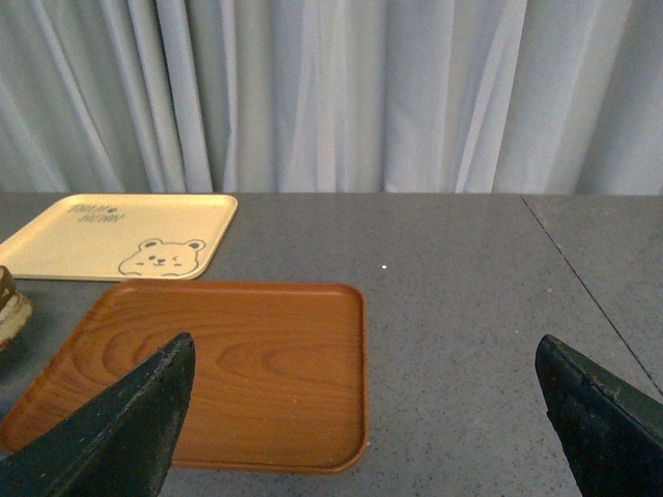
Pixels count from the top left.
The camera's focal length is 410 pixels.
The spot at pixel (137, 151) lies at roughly 704 mm from the camera.
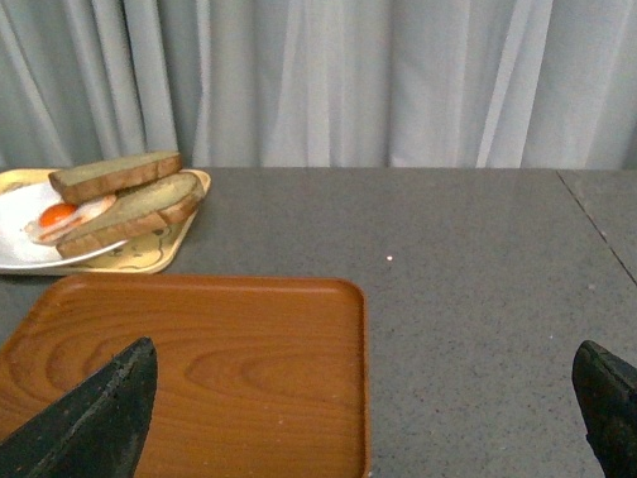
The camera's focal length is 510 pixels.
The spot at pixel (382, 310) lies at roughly 464 mm from the camera.
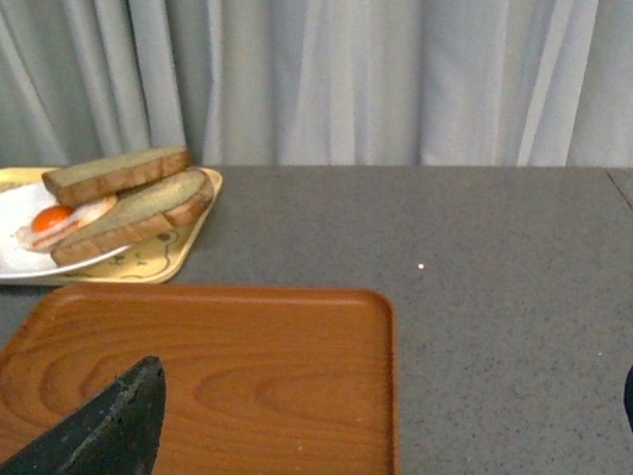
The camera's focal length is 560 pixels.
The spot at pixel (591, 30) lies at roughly 572 mm from the camera.
